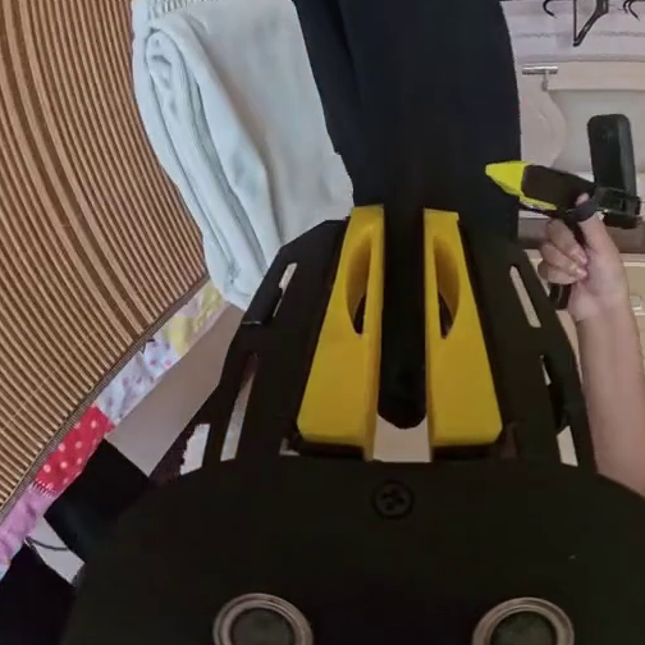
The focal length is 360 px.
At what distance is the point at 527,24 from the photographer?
1070 millimetres

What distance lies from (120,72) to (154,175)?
11.6 centimetres

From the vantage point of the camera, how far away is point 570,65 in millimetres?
1128

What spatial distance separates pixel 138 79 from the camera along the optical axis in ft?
0.926

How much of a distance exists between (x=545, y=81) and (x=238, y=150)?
5.932 ft

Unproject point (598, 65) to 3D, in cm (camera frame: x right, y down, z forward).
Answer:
(129.7, -116.8, 104.9)

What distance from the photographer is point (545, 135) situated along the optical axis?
1.500 metres

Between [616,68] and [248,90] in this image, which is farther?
[616,68]

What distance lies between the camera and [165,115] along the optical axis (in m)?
0.292

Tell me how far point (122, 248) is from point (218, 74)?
0.202 metres

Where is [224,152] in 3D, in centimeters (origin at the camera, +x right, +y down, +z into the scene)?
(-10.1, -15.5, 31.9)

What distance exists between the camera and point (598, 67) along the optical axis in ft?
3.456

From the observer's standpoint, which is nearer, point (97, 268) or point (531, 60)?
point (97, 268)

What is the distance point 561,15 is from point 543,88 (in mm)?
407

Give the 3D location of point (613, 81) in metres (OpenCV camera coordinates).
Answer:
(1.396, -1.105, 1.062)

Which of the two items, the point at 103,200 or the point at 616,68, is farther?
the point at 616,68

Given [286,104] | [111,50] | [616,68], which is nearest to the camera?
[111,50]

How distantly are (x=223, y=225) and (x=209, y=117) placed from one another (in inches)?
4.48

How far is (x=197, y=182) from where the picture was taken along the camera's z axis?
33.7cm

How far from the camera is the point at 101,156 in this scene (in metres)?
0.303

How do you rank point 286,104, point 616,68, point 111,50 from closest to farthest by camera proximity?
1. point 111,50
2. point 286,104
3. point 616,68

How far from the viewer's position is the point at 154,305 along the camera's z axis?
1.322ft

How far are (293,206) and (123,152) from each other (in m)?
0.206
